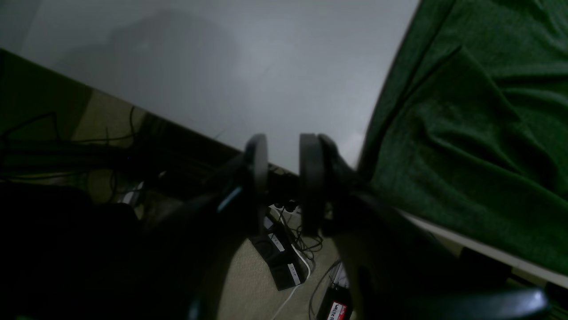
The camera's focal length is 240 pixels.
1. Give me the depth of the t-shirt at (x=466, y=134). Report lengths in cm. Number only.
16.9
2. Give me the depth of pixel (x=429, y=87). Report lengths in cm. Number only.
17.1
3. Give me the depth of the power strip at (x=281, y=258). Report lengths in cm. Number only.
85.2
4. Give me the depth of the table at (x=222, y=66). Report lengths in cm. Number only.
17.1
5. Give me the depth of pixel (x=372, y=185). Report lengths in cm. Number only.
16.9
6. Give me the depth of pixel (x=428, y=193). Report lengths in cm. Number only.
16.9
